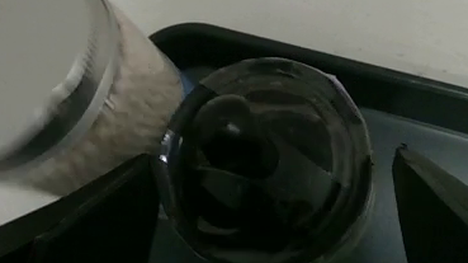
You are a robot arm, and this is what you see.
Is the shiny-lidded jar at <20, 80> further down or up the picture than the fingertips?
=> up
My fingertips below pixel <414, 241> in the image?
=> no
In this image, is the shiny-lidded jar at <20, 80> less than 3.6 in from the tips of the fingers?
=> yes
